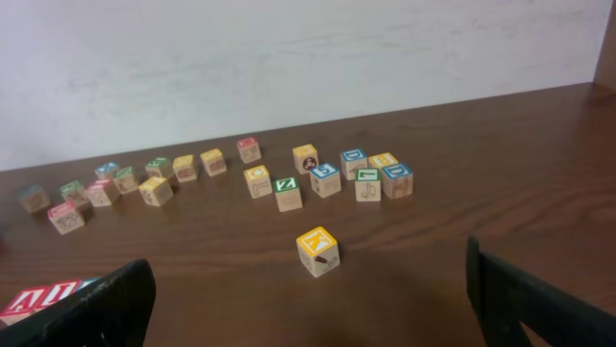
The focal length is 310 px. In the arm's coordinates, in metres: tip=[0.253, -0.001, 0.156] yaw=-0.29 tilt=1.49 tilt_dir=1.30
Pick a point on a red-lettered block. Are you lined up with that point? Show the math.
Red-lettered block: at (20, 308)
Going straight down, the gripper lands: below the picture
Gap right in the picture ≈ -0.284 m
Gap up in the picture ≈ 0.117 m
Picture right, in the arm's axes = (cos(yaw), sin(yaw)) = (cos(-0.29), sin(-0.29)) = (0.958, -0.286)
Picture up, in the arm's axes = (-sin(yaw), cos(yaw)) = (0.286, 0.958)
Move = gap right · picture right + gap up · picture up = -0.284 · (0.958, -0.286) + 0.117 · (0.286, 0.958) = (-0.239, 0.193) m
Target = tip + move = (0.253, -0.001) + (-0.239, 0.193) = (0.014, 0.192) m
Length of the move = √((-0.239)² + 0.193²) = 0.307 m
Lined up (within 0.02 m)? 0.307 ≥ 0.02, so no
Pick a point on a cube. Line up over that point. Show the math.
Cube: at (323, 173)
Going straight down, the gripper lands: below the picture
Gap right in the picture ≈ 0.001 m
Gap up in the picture ≈ 0.282 m
Picture right, in the arm's axes = (cos(yaw), sin(yaw)) = (cos(-0.29), sin(-0.29)) = (0.958, -0.286)
Picture up, in the arm's axes = (-sin(yaw), cos(yaw)) = (0.286, 0.958)
Move = gap right · picture right + gap up · picture up = 0.001 · (0.958, -0.286) + 0.282 · (0.286, 0.958) = (0.082, 0.270) m
Target = tip + move = (0.253, -0.001) + (0.082, 0.270) = (0.335, 0.269) m
Length of the move = √(0.082² + 0.270²) = 0.282 m
Lined up already (within 0.02 m)? 0.282 ≥ 0.02, so no
